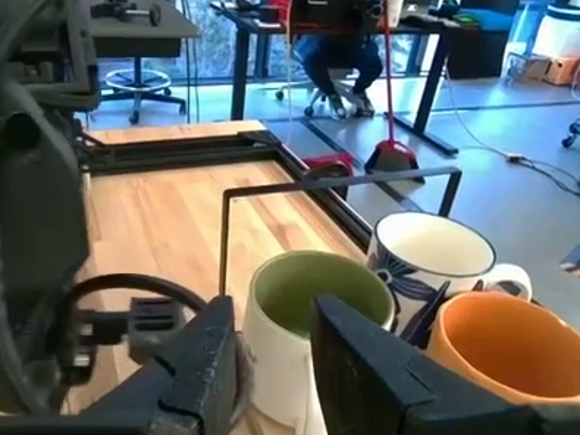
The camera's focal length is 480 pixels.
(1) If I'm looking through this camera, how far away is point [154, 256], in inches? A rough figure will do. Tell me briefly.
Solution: 21 in from the camera.
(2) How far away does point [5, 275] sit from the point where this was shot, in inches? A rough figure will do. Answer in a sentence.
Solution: I'd estimate 6 in.
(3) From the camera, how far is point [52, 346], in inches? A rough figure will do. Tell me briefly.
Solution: Approximately 8 in.
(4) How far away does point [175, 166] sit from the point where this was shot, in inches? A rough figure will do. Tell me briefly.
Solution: Approximately 29 in.
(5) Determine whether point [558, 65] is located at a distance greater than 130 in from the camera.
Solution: Yes.
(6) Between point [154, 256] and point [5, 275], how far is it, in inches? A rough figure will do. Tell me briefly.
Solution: About 15 in apart.
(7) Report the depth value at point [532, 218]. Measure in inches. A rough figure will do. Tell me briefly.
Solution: About 101 in from the camera.
